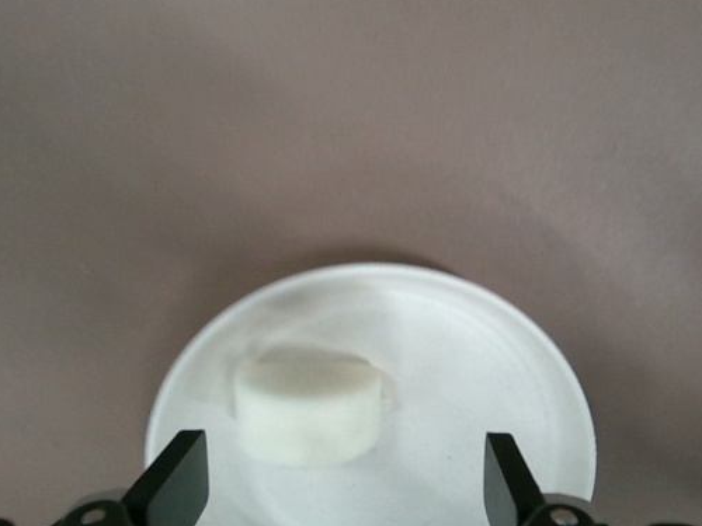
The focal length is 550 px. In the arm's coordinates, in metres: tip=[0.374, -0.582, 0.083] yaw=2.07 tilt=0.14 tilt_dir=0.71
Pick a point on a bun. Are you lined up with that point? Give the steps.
Bun: pixel (310, 406)
Going straight down, the gripper lands at: (350, 362)
Error right in the image ≈ -0.017 m
Error up in the image ≈ -0.011 m
Image right, in the arm's axes = (cos(yaw), sin(yaw)) = (cos(2.07), sin(2.07)) = (-0.479, 0.878)
Image up, in the arm's axes = (-sin(yaw), cos(yaw)) = (-0.878, -0.479)
Move = error right × image right + error up × image up = -0.017 × (-0.479, 0.878) + (-0.011) × (-0.878, -0.479) = (0.018, -0.010) m
Target = tip + move = (0.374, -0.582) + (0.018, -0.010) = (0.392, -0.592) m
Distance to move = √(0.018² + (-0.010)²) = 0.021 m
Lined up (within 0.02 m)? 0.021 ≥ 0.02, so no
